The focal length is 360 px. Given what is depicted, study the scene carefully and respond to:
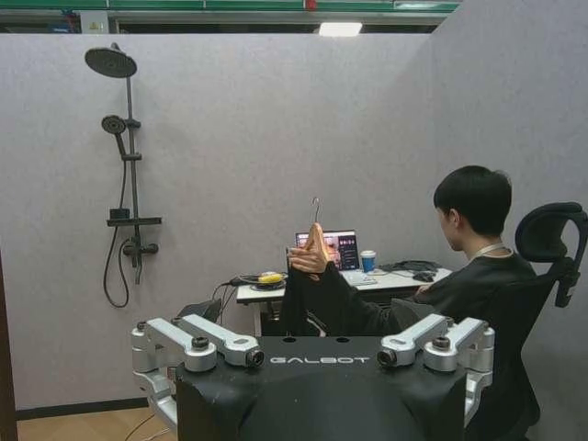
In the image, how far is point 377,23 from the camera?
403.0 centimetres

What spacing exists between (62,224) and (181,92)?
1.018 meters

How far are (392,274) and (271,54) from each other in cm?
145.1

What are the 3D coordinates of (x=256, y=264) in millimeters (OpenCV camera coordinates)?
(-201, 249, 2150)

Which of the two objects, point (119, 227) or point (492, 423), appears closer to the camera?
point (492, 423)

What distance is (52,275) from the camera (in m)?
2.030

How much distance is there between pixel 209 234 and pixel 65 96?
3.671ft

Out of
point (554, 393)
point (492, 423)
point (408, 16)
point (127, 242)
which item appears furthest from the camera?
point (408, 16)

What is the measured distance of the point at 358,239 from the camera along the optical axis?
2.206 meters

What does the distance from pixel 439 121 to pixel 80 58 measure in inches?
82.97

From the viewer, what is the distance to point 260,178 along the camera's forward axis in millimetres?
2136

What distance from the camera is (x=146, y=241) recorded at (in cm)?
208.0

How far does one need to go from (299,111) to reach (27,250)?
1.750 meters

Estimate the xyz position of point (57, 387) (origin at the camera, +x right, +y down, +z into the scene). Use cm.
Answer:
(-134.3, 95.1, 205.0)

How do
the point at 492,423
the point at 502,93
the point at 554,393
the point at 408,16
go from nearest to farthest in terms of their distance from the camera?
the point at 492,423 → the point at 554,393 → the point at 502,93 → the point at 408,16

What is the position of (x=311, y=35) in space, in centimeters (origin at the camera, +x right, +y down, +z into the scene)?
(12.7, -111.5, 213.2)

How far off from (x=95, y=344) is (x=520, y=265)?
2.154 meters

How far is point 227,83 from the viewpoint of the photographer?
209.6 centimetres

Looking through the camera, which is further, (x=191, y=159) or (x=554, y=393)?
(x=191, y=159)

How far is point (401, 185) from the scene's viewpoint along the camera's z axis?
2.221 metres

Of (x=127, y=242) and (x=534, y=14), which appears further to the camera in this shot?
(x=127, y=242)

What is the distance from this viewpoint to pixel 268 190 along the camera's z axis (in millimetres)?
2142

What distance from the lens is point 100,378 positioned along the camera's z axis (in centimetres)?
207.3
